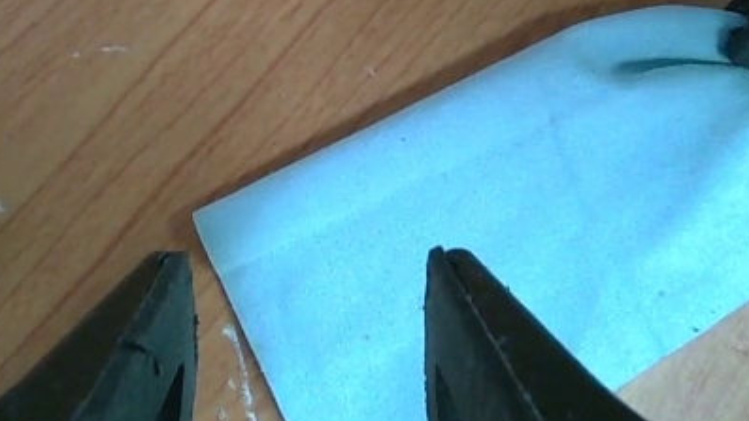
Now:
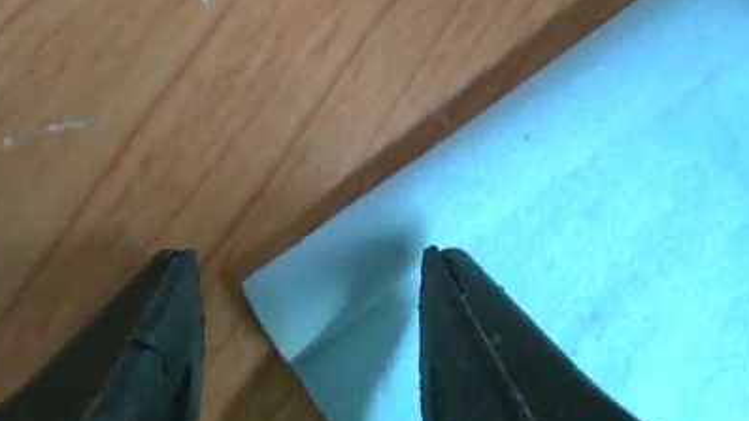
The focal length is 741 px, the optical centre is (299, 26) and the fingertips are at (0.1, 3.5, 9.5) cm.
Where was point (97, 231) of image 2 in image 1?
[126, 120]
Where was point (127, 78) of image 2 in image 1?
[157, 22]
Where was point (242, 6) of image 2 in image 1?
out of view
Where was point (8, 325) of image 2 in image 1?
[63, 173]
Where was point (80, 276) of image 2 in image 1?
[112, 148]
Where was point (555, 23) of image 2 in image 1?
[459, 14]
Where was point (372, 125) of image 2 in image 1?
[320, 70]
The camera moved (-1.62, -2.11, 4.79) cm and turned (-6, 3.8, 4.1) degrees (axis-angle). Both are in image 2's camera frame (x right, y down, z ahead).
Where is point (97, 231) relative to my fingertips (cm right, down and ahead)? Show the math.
In image 1: (126, 120)
Lens distortion: small
With the camera's turn undone = (126, 120) rotated by (6, -3.8, -4.1) degrees = (80, 57)
Parallax in y = 57 - 231 = -174 px
Pixels from centre = 57 - 26 = 31 px
Depth = (focal length * move down - pixels from centre * move ahead) / parallax = (741 * (-2.11) - 31 * 4.79) / (-174) = (-1563.51 - 148.49) / (-174) = -1712 / (-174) = 9.8 cm
Right of the camera = (x - centre x) * depth / focal length = (97 - 299) * 9.8 / 741 = -2.7 cm
Down from the camera = (y - centre y) * depth / focal length = (231 - 26) * 9.8 / 741 = 2.7 cm
From the fingertips = (right, down, depth) - fingertips = (-2.7, 2.7, 9.8) - (0.1, 3.5, 9.5) = (-2.8, -0.8, 0.3) cm
Between the fingers? maybe
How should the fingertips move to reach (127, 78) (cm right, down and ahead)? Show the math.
In image 1: (157, 22)
Lens distortion: small
With the camera's turn undone = (157, 22) rotated by (6, -3.8, -4.1) degrees = (102, -44)
Parallax in y = -44 - 78 = -122 px
Pixels from centre = -44 - 26 = -70 px
Depth = (focal length * move down - pixels from centre * move ahead) / parallax = (741 * (-2.11) - (-70) * 4.79) / (-122) = (-1563.51 - (-335.3)) / (-122) = -1228.21 / (-122) = 10.1 cm
Right of the camera = (x - centre x) * depth / focal length = (127 - 299) * 10.1 / 741 = -2.3 cm
Down from the camera = (y - centre y) * depth / focal length = (78 - 26) * 10.1 / 741 = 0.7 cm
From the fingertips = (right, down, depth) - fingertips = (-2.3, 0.7, 10.1) - (0.1, 3.5, 9.5) = (-2.4, -2.8, 0.6) cm
Between the fingers? no
